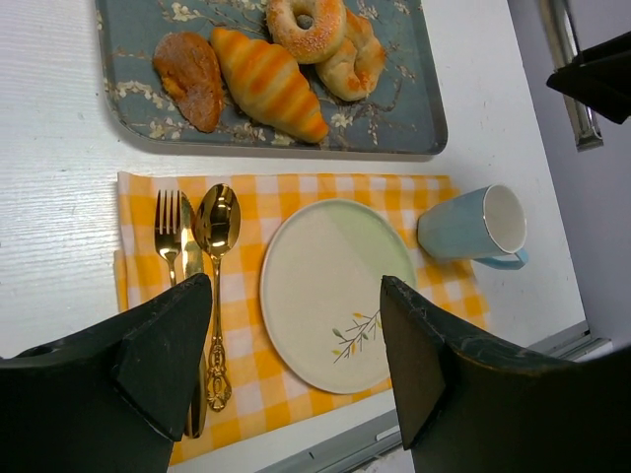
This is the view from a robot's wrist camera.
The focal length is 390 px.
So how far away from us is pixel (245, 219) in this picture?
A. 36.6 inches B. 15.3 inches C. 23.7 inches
B
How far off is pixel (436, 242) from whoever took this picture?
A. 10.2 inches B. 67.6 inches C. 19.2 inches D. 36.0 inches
C
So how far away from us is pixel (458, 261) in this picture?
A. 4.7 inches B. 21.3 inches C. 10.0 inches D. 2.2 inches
B
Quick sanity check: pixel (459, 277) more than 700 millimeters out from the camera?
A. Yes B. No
B
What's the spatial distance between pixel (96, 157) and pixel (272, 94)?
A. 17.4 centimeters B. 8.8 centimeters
A
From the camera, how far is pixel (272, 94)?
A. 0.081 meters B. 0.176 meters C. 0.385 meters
C
